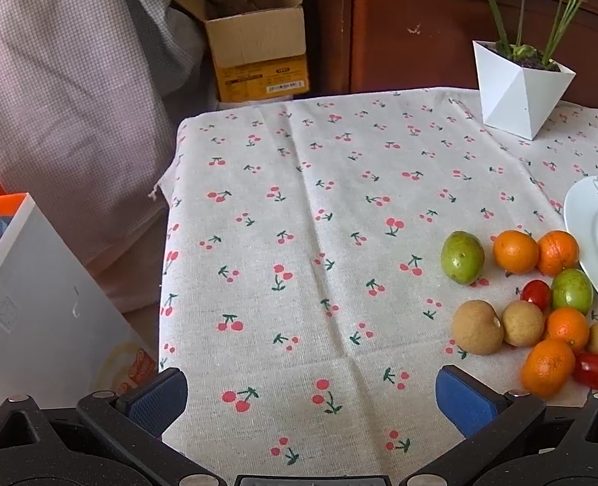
How far does the cardboard box seen at column 256, row 41 lie from the point of view of this shot? Give it in inches. Number only.
Answer:
17.8
Is distance camera to the spot at column 556, row 264 smaller than 15 inches?
Answer:
yes
Is the spot at column 261, row 220 or is the plant seen at column 521, row 89 the farther one from the camera?
Answer:
plant seen at column 521, row 89
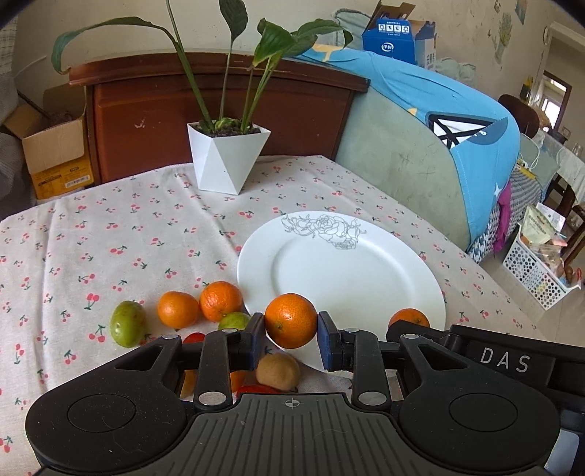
How far does the green fruit seen at column 128, row 323 lie from the point of view of this shot? Give it in inches. Number only.
Answer:
6.1
Is distance camera to the white plate seen at column 366, row 234 smaller than 20 inches?
Answer:
yes
Is the spot at column 168, row 170 or is the brownish fruit seen at column 278, row 372 the farther one from the camera?
Answer:
spot at column 168, row 170
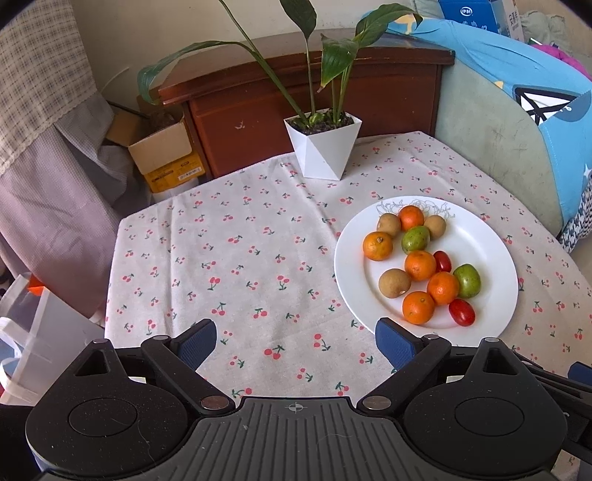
How far does the spot at column 308, row 234 lie from the point of view of this shot? Give it in inches. Number only.
Answer:
12.6
Is distance camera to the spot at column 463, row 316 smaller than 6 inches?
Answer:
no
Is the leafy plant seen at column 322, row 146 or is the white plate seen at column 488, row 255 the farther one from the camera?
Answer:
leafy plant
